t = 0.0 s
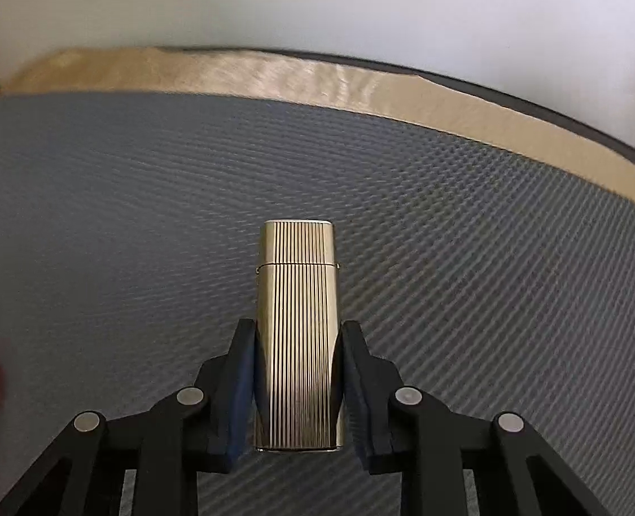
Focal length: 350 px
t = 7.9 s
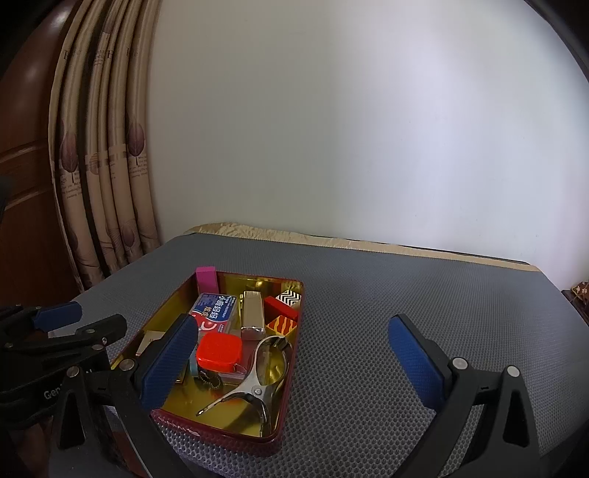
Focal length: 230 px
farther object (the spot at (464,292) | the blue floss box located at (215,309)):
spot at (464,292)
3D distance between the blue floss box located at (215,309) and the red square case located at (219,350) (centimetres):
8
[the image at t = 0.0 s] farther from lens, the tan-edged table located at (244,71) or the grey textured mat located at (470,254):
tan-edged table
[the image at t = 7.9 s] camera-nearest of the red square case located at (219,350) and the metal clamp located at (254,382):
metal clamp
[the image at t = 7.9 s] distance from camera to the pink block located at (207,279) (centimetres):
33
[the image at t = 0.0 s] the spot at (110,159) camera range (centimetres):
22
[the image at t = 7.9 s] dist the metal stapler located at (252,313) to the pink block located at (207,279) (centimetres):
11
